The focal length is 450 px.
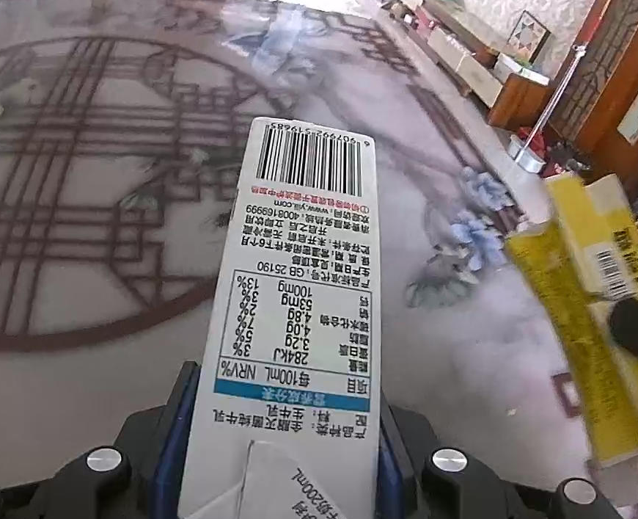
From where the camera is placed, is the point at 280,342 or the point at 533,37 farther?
the point at 533,37

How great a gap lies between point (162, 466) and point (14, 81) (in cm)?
46.0

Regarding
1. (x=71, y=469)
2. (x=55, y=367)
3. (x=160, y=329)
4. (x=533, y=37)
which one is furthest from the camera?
(x=533, y=37)

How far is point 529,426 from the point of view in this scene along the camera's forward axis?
10.43 inches

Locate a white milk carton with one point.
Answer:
(299, 329)

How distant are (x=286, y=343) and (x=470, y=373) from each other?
22.5 centimetres

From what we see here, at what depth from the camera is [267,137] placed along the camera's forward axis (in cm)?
12.2

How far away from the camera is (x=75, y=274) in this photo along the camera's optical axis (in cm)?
24.5

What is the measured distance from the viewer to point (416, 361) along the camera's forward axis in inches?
10.89

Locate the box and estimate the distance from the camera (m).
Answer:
[600, 314], 0.142 m

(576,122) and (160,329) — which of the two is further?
(576,122)

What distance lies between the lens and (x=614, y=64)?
188.0cm

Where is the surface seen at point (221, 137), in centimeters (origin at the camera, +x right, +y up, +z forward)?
(-8.4, 10.6, 37.6)

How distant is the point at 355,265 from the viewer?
0.349 ft

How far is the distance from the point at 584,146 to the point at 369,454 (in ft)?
8.692

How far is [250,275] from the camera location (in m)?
0.099

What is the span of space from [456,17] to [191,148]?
10.341 feet

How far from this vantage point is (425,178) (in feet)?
1.388

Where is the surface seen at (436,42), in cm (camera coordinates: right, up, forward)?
(88.2, 156.1, 294.2)
